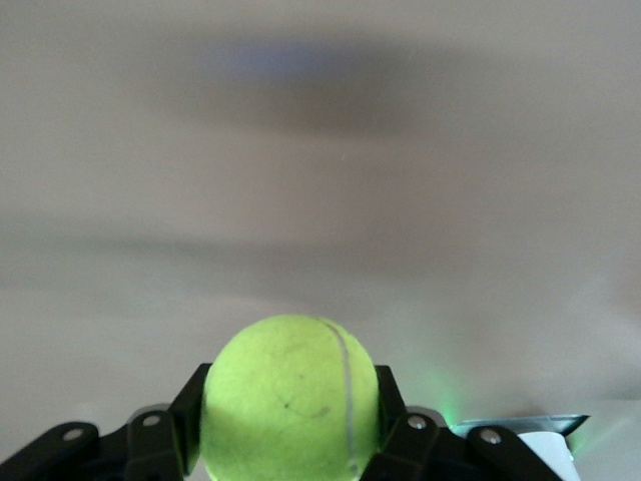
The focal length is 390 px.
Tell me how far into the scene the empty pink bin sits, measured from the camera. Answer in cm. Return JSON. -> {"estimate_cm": null}
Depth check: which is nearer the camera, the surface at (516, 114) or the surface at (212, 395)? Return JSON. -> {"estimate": "surface at (212, 395)"}
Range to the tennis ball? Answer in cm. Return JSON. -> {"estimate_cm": 11.5}
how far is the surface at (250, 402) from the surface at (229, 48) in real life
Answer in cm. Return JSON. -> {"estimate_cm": 12.0}
